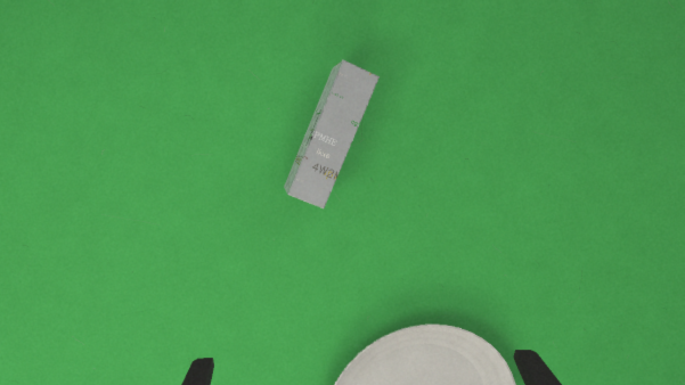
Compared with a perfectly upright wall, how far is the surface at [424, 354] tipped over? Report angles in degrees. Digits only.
90

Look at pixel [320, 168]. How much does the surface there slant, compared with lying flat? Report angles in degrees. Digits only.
0

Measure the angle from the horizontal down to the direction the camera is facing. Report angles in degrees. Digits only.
77

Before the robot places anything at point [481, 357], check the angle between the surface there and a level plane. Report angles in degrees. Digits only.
22

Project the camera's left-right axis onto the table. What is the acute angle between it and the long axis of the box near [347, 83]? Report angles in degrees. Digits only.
67

